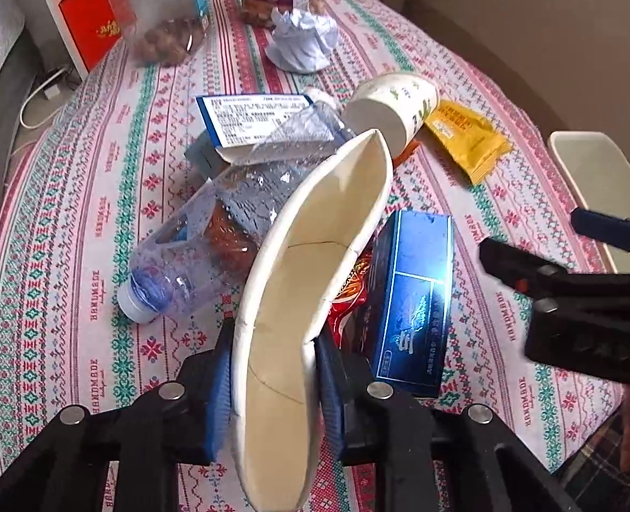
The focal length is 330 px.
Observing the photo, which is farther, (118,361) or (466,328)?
(466,328)

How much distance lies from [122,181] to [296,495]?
28.1cm

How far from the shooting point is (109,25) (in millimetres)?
602

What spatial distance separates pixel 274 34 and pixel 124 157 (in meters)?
0.210

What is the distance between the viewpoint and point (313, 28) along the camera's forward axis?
10.50 inches

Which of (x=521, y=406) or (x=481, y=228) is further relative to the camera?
(x=481, y=228)

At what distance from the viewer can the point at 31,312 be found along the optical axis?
0.202 m

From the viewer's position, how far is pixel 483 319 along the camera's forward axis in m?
0.231

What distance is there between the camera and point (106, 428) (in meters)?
0.061

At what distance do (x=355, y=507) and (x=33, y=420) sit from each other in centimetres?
24.9

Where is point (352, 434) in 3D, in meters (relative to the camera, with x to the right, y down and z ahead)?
(0.010, 0.041, 0.069)

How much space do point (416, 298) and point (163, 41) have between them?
1.296ft

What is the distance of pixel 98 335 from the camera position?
0.670ft

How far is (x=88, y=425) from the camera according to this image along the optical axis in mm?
59

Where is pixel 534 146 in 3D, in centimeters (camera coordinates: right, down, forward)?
(26.4, -12.4, 31.5)

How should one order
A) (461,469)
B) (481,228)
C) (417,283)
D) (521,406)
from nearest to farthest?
(461,469), (417,283), (521,406), (481,228)

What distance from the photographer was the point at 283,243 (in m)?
0.109

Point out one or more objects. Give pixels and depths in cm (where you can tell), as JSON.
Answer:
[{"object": "blue box", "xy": [416, 295], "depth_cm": 17.7}, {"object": "crushed clear plastic bottle", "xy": [195, 246]}, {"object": "red instant-noodle cup", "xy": [315, 278], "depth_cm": 11.2}, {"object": "worktop", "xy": [67, 268], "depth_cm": 22.2}]
